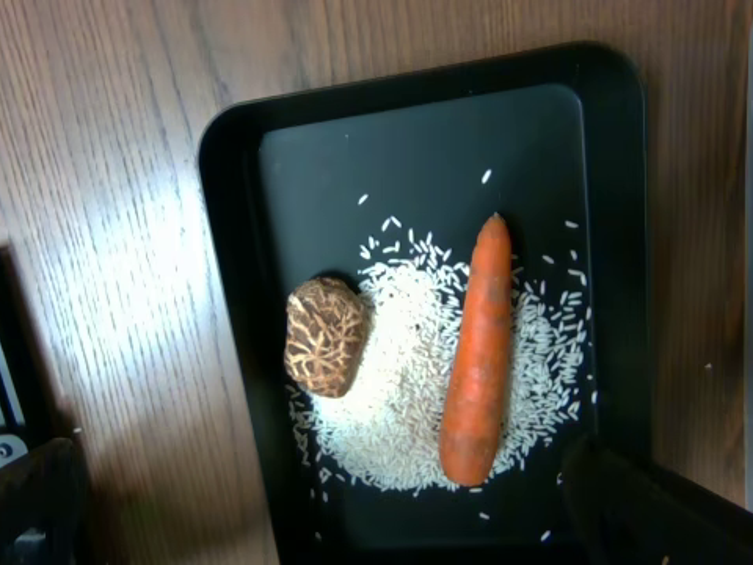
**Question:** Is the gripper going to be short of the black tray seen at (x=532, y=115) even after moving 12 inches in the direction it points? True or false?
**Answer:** false

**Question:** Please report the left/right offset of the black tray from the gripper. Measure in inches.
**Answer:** right by 3.8 inches

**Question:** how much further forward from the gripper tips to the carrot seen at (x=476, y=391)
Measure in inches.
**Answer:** about 5.1 inches

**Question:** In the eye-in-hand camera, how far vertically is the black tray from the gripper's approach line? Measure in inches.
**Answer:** up by 1.5 inches

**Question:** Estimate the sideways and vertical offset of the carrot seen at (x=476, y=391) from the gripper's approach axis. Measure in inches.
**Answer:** right by 2.9 inches and down by 3.3 inches

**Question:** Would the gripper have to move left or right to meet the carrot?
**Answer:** right

